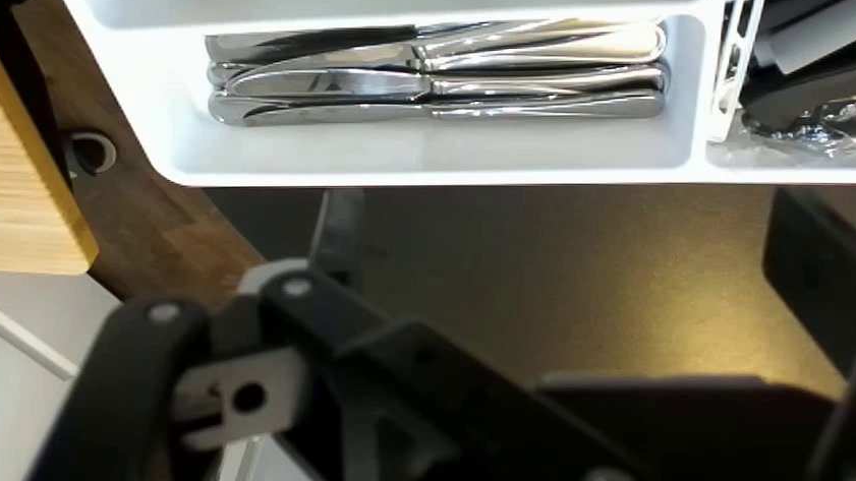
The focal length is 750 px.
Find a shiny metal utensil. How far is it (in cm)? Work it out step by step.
Location: (633, 103)
Opposite edges: (210, 110), (663, 104)
Size in pixels = √((663 - 210)² + (110 - 104)²) = 453 px
Real size ≈ 24.0 cm
Distance = focal length · real size / size in pixels = 750 · 24.0 / 453 = 39.7 cm
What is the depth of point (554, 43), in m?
0.358
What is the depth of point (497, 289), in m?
0.508
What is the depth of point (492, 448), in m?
0.074
